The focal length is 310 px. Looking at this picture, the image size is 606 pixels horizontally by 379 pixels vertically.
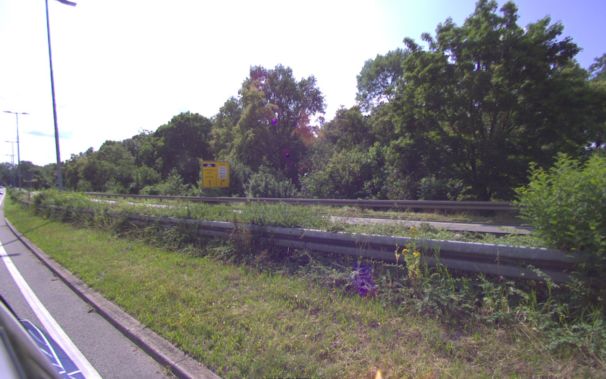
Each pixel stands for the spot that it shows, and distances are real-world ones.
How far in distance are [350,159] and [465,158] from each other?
293 inches

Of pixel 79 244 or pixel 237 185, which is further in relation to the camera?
pixel 237 185

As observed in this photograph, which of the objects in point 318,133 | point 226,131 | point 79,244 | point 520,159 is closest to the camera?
point 79,244

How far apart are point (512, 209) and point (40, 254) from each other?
14899 millimetres

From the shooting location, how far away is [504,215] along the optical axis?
12.8 metres

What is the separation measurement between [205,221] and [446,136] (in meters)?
15.5

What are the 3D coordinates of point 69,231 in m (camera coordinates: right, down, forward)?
(-7.65, 1.39, 10.52)

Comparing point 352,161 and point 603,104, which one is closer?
point 603,104

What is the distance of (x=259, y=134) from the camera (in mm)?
32597

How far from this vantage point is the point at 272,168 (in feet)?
149

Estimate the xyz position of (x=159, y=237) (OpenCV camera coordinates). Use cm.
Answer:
(-312, 107, 709)

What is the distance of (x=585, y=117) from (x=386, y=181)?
9.70m

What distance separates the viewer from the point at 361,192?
1967 centimetres

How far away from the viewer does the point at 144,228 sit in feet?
26.0

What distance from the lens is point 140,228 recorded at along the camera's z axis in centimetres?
798

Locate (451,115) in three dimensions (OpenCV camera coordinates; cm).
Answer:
(824, -383, 1700)

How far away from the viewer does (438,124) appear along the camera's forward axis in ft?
54.1

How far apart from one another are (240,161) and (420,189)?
2169cm

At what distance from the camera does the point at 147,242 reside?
24.1ft

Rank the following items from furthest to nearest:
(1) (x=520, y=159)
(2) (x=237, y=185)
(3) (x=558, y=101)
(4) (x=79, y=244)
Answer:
(2) (x=237, y=185), (1) (x=520, y=159), (3) (x=558, y=101), (4) (x=79, y=244)

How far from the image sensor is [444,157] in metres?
17.1

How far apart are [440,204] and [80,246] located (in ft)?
42.6

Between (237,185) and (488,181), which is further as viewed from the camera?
(237,185)
